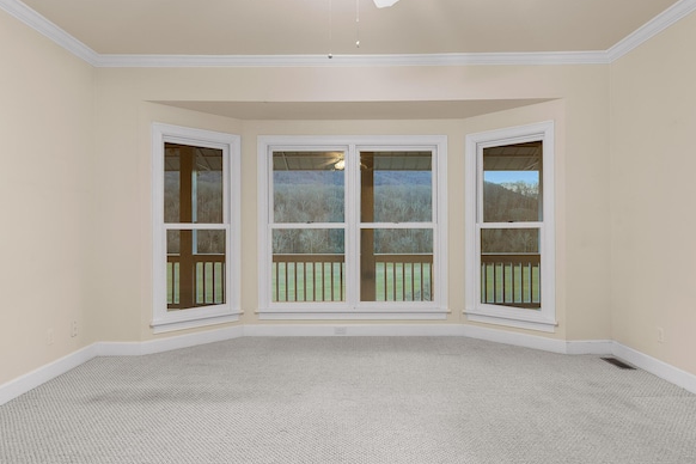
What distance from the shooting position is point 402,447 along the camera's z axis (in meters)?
2.24

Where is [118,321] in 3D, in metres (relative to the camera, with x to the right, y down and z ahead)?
(-2.06, 0.80, 3.94)

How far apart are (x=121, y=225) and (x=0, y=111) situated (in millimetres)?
1310

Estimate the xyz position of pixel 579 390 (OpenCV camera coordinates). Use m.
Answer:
(1.60, 1.10, 3.02)

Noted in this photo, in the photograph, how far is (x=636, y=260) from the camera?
355 cm

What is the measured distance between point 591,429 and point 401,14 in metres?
2.94

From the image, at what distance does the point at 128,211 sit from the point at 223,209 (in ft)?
2.95

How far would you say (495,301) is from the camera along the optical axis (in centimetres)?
446

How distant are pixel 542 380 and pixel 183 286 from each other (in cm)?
331

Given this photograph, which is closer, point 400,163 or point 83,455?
point 83,455

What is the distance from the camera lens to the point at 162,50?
3.79 metres

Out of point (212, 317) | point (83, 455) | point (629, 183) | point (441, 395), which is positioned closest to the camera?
point (83, 455)

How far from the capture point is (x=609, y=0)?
9.68 feet

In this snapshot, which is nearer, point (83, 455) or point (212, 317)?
point (83, 455)

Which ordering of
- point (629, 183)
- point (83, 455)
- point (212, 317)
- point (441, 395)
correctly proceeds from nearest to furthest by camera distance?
1. point (83, 455)
2. point (441, 395)
3. point (629, 183)
4. point (212, 317)

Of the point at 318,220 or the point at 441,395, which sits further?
the point at 318,220

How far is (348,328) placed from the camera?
14.9ft

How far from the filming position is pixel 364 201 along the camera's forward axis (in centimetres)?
471

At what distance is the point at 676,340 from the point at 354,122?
3.32 meters

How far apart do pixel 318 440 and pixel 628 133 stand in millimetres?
3420

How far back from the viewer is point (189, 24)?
330cm

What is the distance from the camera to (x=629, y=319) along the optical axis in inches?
144

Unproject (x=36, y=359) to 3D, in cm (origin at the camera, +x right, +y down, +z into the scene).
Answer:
(-227, 93, 320)
